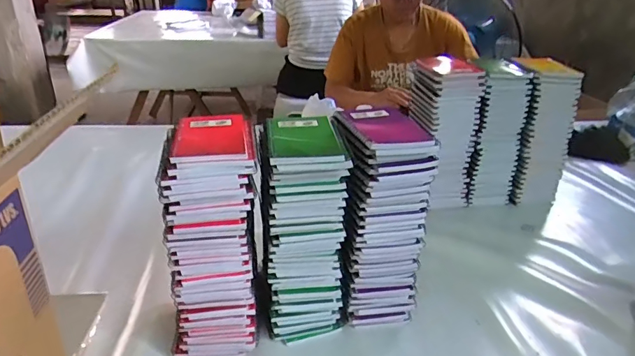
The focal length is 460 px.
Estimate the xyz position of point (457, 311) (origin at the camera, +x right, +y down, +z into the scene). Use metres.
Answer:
(0.208, 0.199, 0.681)

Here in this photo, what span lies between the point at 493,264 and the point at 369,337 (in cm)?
30.7

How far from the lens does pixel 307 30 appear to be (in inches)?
89.69

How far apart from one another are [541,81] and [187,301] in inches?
28.73

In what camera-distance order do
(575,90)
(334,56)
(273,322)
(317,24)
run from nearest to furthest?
(273,322) < (575,90) < (334,56) < (317,24)

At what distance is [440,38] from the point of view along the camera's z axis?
153.4 centimetres

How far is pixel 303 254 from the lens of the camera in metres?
0.563

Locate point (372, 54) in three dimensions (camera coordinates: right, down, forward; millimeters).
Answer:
(185, -415, 1541)

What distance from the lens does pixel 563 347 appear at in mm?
645

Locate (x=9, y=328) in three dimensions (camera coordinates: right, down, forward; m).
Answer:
(-0.263, 0.129, 0.392)

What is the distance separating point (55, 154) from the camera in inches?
45.12

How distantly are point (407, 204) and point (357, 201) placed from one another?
0.064 m

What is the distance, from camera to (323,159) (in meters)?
0.498

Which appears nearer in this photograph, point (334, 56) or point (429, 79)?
point (429, 79)

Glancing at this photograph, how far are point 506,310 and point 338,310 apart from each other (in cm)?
25.5

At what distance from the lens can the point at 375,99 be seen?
1.397 m

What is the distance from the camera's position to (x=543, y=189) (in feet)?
3.128

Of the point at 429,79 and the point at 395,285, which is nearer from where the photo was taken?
the point at 395,285

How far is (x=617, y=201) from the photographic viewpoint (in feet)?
3.242

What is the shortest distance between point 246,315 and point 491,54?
2.026m

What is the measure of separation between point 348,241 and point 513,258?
415mm

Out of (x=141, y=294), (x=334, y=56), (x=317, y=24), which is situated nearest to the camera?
(x=141, y=294)

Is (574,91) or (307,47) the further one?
(307,47)
